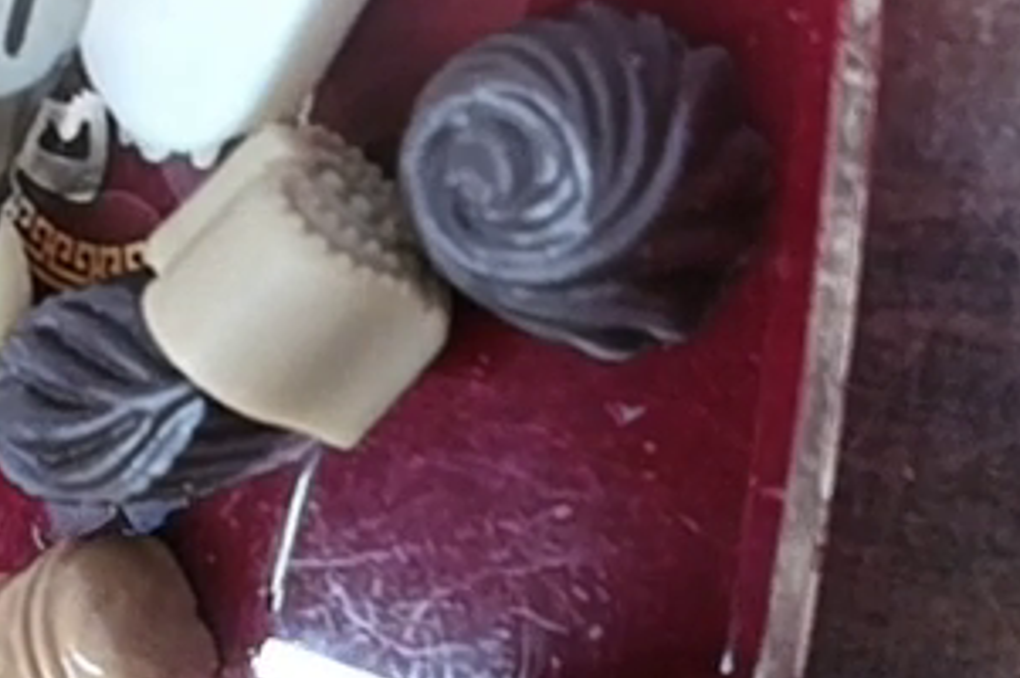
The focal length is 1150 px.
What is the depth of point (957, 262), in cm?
8.9
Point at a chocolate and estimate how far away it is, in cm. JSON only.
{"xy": [587, 171], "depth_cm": 8.0}
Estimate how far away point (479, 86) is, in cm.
8.3
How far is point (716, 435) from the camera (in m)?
0.095
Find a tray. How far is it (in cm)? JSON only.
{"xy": [513, 628], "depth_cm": 10.3}
